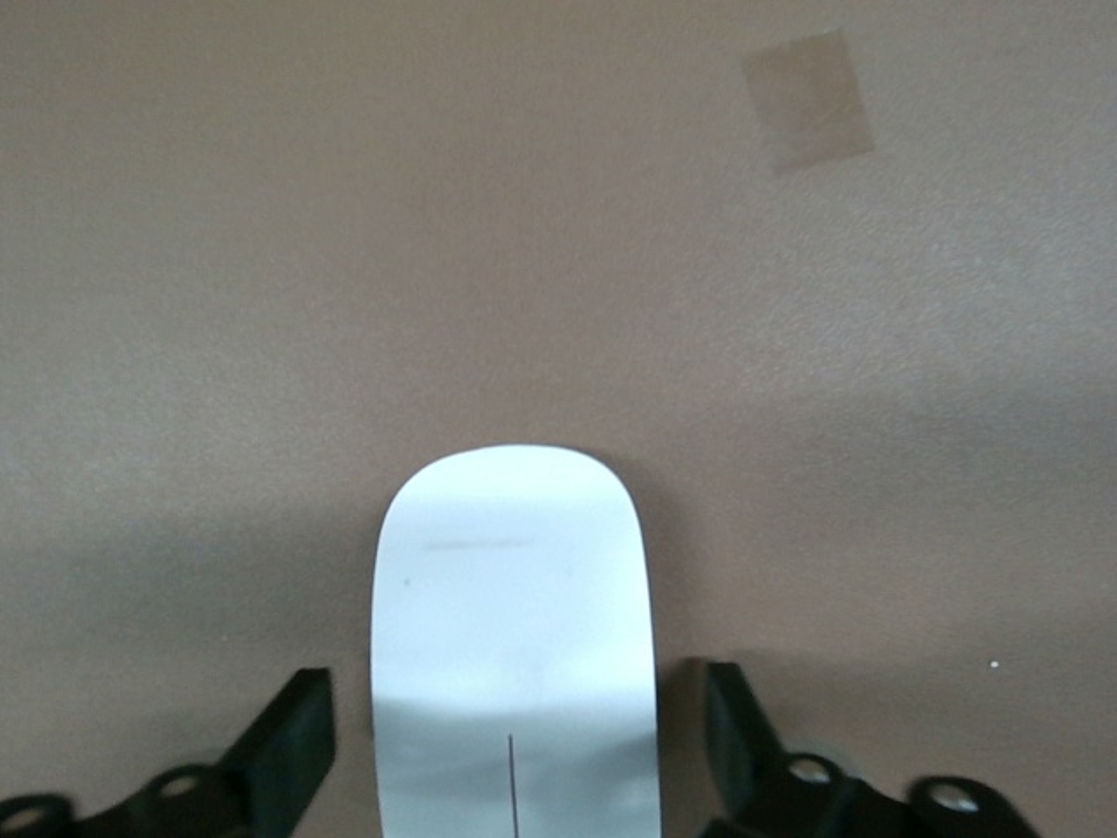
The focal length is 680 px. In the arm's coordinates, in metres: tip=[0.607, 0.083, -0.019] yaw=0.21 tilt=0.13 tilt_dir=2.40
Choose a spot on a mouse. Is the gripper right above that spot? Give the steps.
Mouse: pixel (517, 648)
Spot straight below the gripper: (521, 682)
Offset right in the picture ≈ 0.003 m
Offset up in the picture ≈ 0.015 m
Picture right, in the arm's axes = (cos(yaw), sin(yaw)) = (cos(0.21), sin(0.21)) = (0.978, 0.208)
Picture up, in the arm's axes = (-sin(yaw), cos(yaw)) = (-0.208, 0.978)
Move = offset right × picture right + offset up × picture up = 0.003 × (0.978, 0.208) + 0.015 × (-0.208, 0.978) = (0.000, 0.015) m
New position = tip + move = (0.607, 0.083) + (0.000, 0.015) = (0.607, 0.098) m
Length of the move = √(0.000² + 0.015²) = 0.015 m
Lined up (within 0.02 m)? 0.015 < 0.02, so yes
